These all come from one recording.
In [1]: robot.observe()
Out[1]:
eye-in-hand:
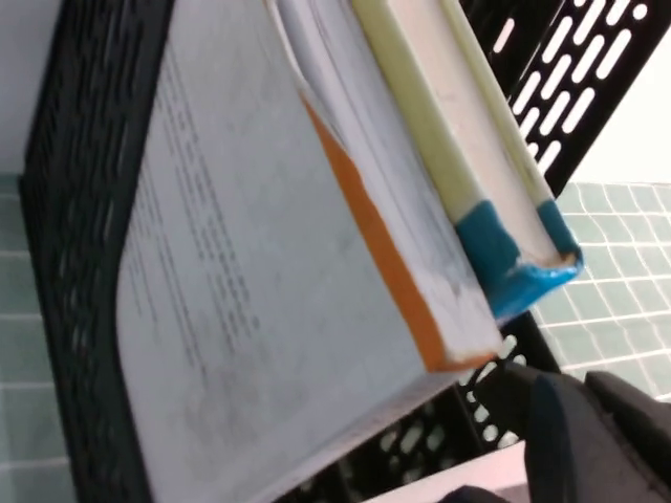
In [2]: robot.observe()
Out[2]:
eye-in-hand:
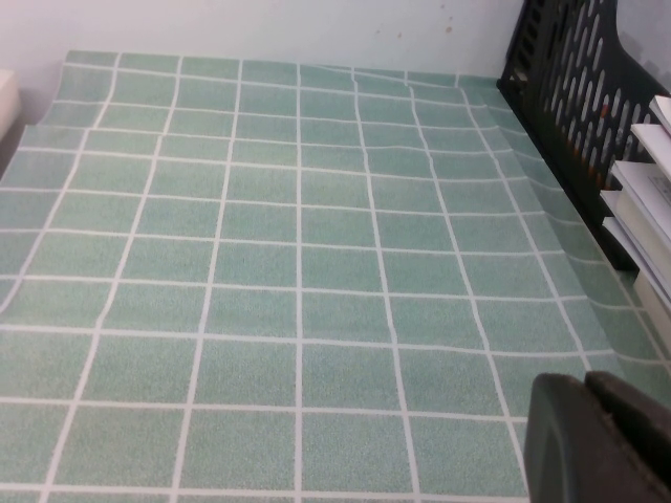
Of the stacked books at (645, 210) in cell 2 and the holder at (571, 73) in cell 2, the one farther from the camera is the holder.
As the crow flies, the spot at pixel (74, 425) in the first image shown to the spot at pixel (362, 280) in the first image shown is 26.8 centimeters.
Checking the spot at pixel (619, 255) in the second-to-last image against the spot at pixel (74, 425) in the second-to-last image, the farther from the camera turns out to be the spot at pixel (619, 255) in the second-to-last image.
